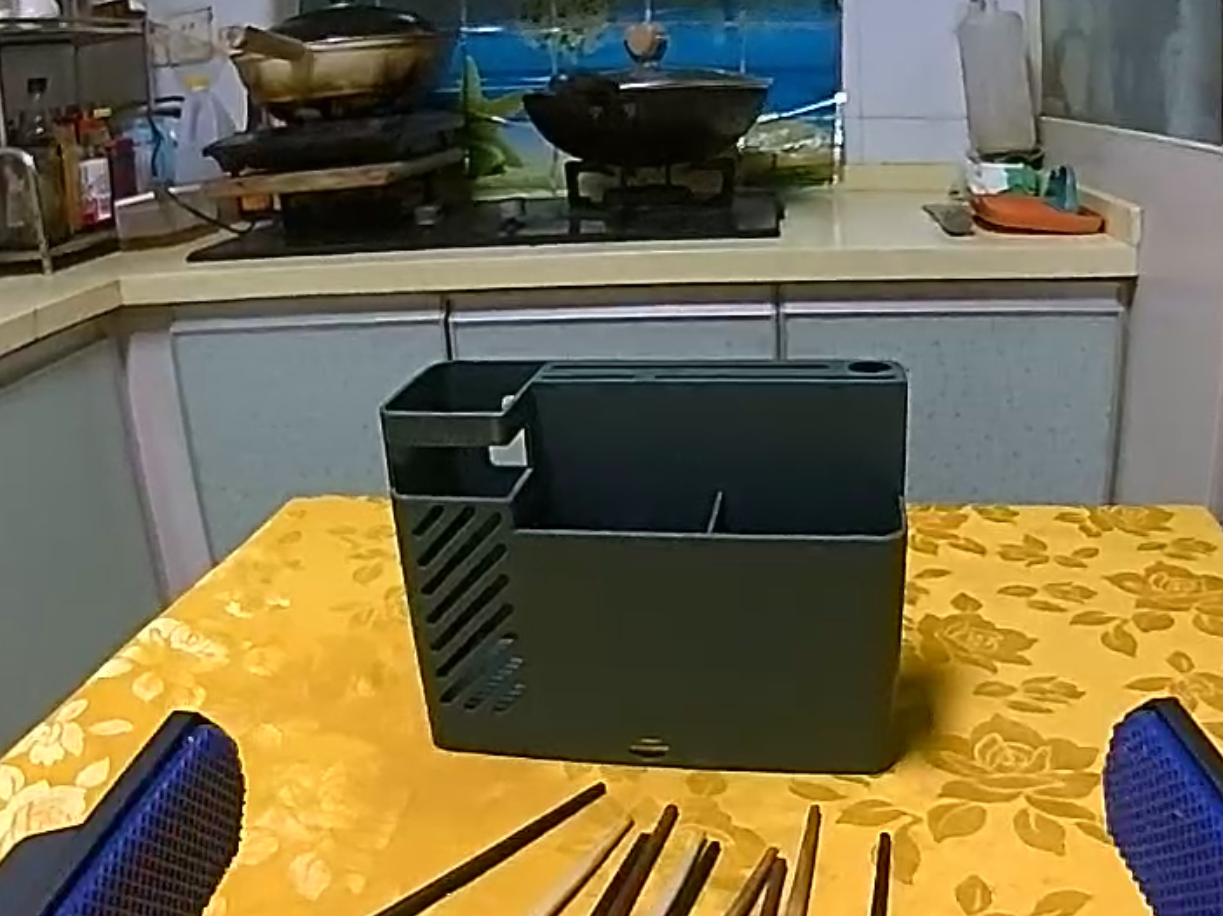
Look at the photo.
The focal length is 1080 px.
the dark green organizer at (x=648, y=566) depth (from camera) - 42.1 centimetres
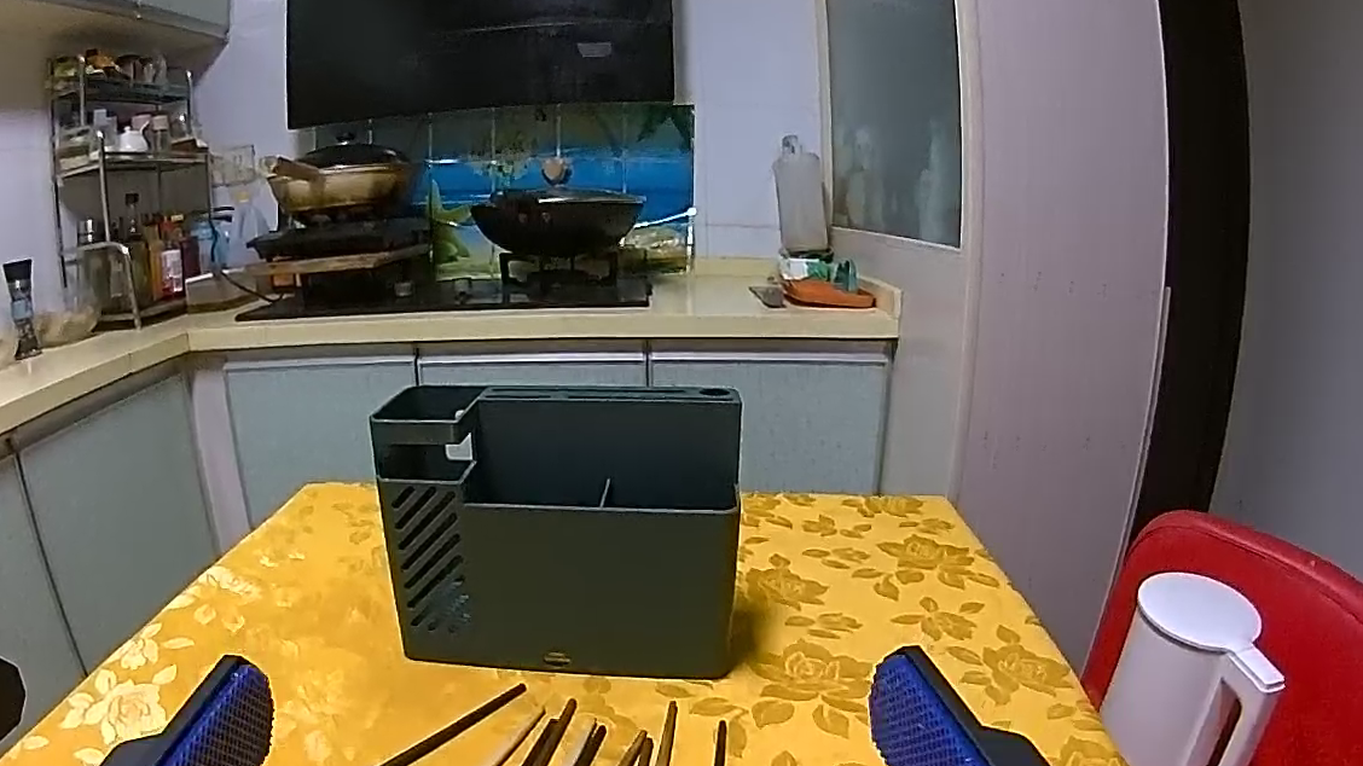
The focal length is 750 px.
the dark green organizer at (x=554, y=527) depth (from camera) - 41.5 centimetres
